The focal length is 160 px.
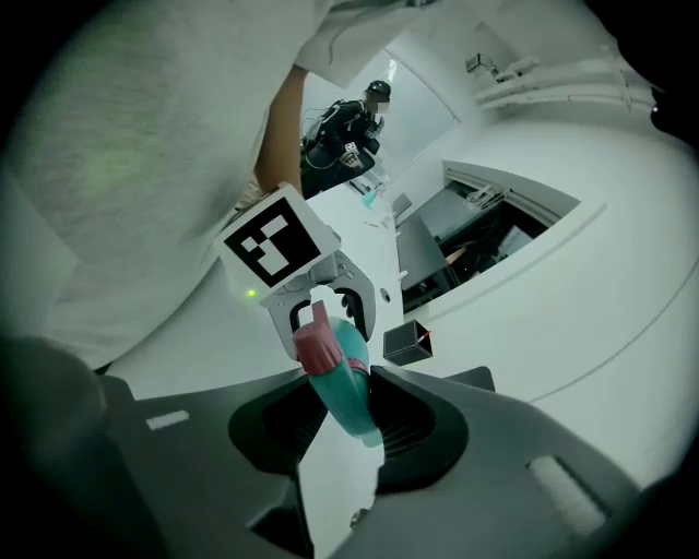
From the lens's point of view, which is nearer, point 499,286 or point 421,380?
point 421,380

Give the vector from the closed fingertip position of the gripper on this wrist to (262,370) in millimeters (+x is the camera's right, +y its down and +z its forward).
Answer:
(-136, 93, 126)

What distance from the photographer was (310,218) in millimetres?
106

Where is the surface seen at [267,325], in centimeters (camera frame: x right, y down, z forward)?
(-15.0, 8.1, 27.6)

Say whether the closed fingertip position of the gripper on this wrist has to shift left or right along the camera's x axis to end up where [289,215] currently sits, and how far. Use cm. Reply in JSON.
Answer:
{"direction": "left", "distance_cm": 3.2}

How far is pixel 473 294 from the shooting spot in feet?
2.067

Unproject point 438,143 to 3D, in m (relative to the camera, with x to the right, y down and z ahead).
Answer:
(1.271, -1.979, 1.778)

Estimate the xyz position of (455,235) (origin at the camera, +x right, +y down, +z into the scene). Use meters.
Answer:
(0.924, -0.403, 1.261)

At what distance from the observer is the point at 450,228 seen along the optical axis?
4.847 ft

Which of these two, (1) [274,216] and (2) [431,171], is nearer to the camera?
(1) [274,216]

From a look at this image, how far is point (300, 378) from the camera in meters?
0.075

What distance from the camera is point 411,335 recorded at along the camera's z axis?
412 millimetres

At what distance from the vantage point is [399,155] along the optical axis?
1997mm

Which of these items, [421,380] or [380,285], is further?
[380,285]

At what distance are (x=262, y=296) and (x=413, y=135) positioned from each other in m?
2.823

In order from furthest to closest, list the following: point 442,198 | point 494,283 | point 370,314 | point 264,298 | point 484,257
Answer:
point 442,198
point 484,257
point 494,283
point 370,314
point 264,298

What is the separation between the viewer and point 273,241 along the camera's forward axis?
103mm

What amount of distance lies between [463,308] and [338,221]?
2.263 feet

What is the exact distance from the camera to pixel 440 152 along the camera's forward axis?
184.8 cm

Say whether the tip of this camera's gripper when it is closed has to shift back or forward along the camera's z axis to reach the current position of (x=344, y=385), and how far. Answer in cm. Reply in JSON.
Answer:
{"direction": "back", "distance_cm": 4.1}

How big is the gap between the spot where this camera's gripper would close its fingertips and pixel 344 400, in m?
0.031

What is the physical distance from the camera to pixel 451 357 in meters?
0.569

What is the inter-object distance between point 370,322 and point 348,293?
0.161ft

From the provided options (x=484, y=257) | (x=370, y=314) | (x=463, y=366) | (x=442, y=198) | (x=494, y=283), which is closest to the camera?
(x=370, y=314)

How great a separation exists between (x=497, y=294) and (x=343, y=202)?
887mm

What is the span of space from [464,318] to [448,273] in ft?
1.966

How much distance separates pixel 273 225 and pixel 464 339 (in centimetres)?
75.1
